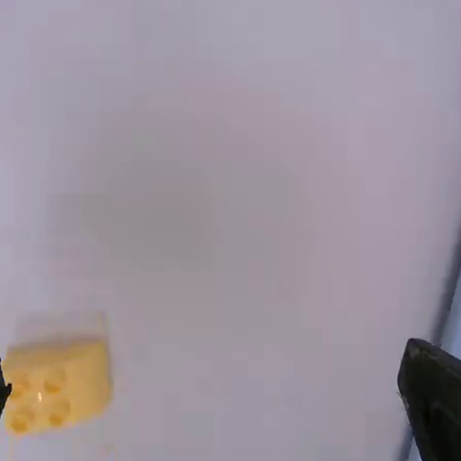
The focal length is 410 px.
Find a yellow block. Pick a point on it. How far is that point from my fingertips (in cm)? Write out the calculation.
Where the fingertips would meet: pixel (201, 365), depth ≈ 9.5 cm
Yellow block: pixel (62, 383), depth ≈ 18.6 cm
Ahead = object depth - fingertip depth = 18.6 - 9.5 = 9.1 cm
Right of the fingertips ≈ -6.3 cm
Down from the fingertips ≈ 4.2 cm
Total distance = sqrt(ahead^2 + right^2 + down^2) = sqrt(9.1^2 + (-6.3)^2 + 4.2^2) = 11.8 cm
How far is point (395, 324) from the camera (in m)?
0.24
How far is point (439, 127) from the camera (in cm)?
22.5
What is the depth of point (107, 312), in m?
0.20
